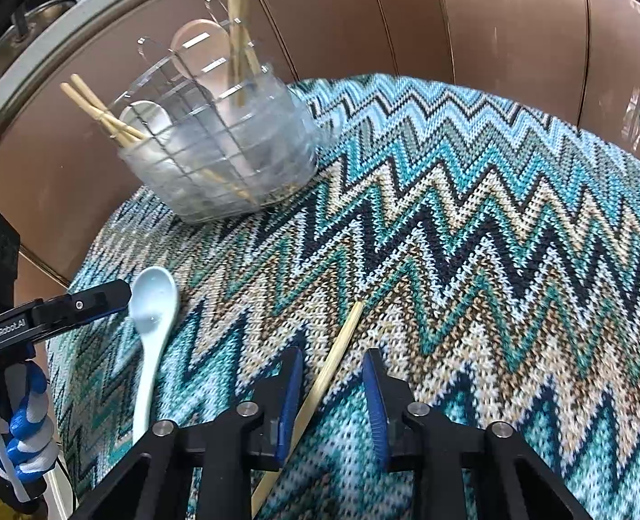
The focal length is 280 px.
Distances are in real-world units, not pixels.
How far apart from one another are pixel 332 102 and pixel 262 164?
0.196m

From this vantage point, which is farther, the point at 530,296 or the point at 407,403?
the point at 530,296

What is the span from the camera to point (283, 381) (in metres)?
0.092

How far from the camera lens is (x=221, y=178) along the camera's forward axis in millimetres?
172

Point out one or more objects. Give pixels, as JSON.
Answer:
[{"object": "single wooden chopstick", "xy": [325, 380]}]

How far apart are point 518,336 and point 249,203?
0.597 feet

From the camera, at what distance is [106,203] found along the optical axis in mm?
343

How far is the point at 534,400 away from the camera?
0.080 m

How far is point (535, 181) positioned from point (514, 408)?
15.0 centimetres

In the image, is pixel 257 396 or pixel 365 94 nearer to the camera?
pixel 257 396

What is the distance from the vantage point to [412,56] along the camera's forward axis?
0.579 m

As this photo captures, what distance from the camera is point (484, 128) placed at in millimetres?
197

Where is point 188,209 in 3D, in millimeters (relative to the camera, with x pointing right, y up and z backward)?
(-104, 42, -203)

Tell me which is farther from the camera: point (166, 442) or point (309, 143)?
point (309, 143)

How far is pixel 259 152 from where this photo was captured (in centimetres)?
16.2

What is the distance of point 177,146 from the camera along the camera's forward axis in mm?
150

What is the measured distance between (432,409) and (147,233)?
295mm

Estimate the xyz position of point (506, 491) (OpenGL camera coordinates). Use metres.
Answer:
(0.043, -0.053, -0.037)
